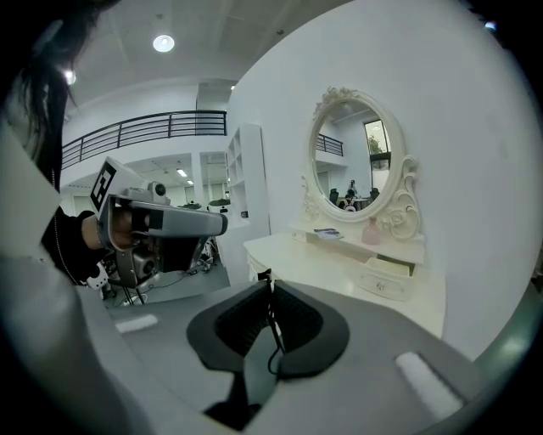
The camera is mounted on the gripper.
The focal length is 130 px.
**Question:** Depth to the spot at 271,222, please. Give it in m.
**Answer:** About 1.492 m

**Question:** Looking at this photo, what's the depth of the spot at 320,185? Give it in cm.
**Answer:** About 76.1 cm

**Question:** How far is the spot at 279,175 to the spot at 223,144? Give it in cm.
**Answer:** About 285.5 cm

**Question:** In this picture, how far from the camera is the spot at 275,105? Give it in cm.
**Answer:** About 100.3 cm

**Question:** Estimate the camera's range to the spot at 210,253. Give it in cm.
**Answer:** About 203.5 cm

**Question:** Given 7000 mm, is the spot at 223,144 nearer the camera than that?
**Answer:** Yes

